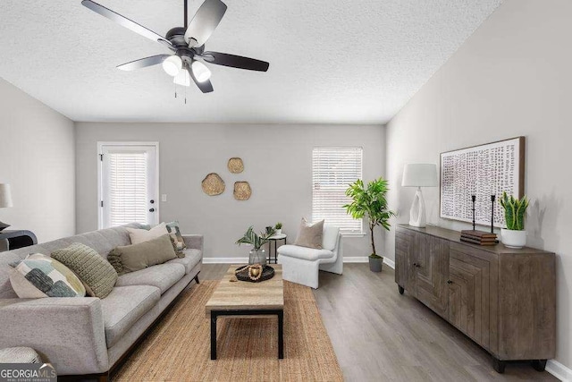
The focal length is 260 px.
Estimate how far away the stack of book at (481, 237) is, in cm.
217.0
